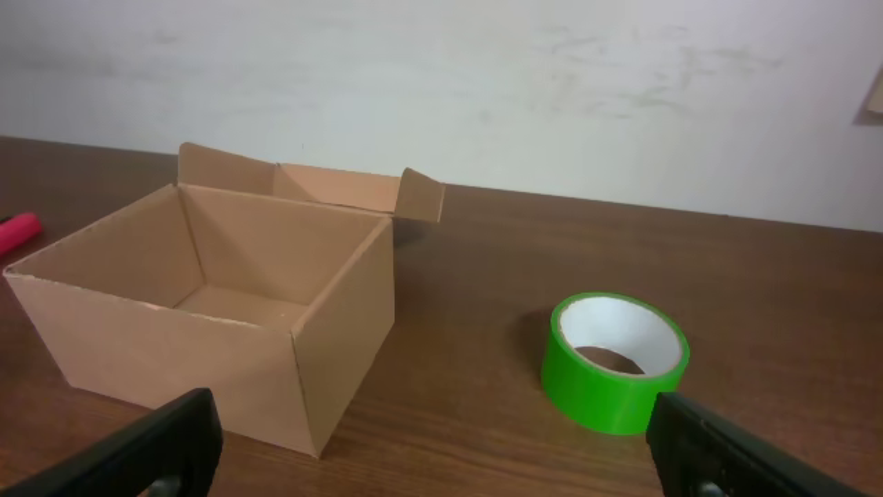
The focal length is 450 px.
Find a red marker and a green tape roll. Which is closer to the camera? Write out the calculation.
Red marker: pixel (22, 225), depth ≈ 47.3 cm
Green tape roll: pixel (604, 398), depth ≈ 27.7 cm
Compare the depths: 27.7 < 47.3
Closer to the camera: green tape roll
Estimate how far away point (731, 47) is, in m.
0.489
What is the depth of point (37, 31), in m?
0.660
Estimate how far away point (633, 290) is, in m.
0.429
